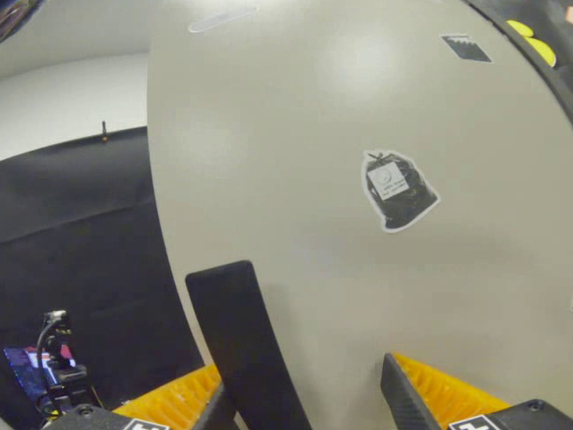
### Report the depth value at the door seen at (x=375, y=216). I need it in m.
Around 0.145 metres

### Give the depth of the dark handle seen at (x=255, y=367) relative to the camera. I need it in m.
Around 0.112 metres

### Find the distance between the dark handle seen at (x=255, y=367) and the spot at (x=394, y=222). I need it in m.
Around 0.108 metres

### How much is the distance from the door seen at (x=375, y=216) to the spot at (x=221, y=185), in m?
Around 0.088 metres

### Pick the farther one: the spot at (x=495, y=294) or the spot at (x=347, y=101).
The spot at (x=347, y=101)

